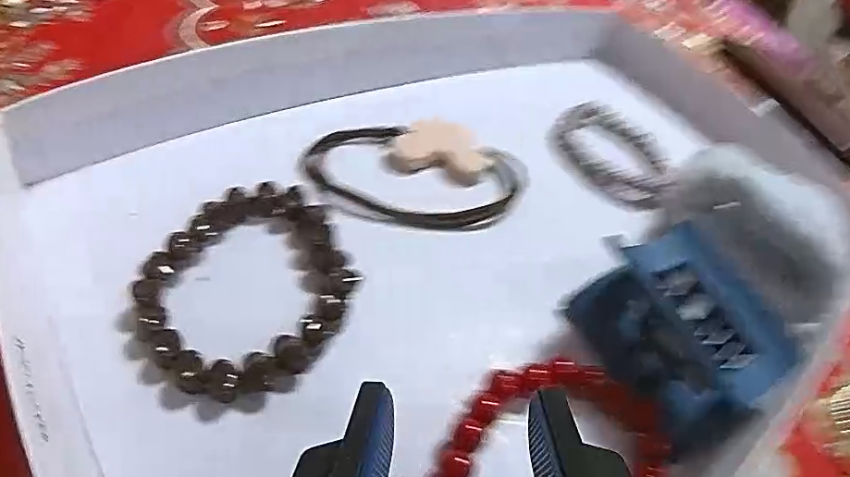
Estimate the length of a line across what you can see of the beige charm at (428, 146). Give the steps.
Actual span ≈ 3.7 cm
Opposite edges: (395, 139), (489, 160)
Apparent span = √((489 - 395)² + (160 - 139)²) = 96 px
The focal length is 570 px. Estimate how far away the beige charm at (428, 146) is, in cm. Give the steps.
Depth = focal length · actual span / apparent span = 570 · 3.7 / 96 = 22.0 cm
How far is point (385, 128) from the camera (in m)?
0.223
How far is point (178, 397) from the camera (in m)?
0.130
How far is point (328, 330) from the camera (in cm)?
15.0
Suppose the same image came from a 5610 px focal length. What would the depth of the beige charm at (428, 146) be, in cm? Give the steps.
Depth = focal length · actual span / apparent span = 5610 · 3.7 / 96 = 216.2 cm
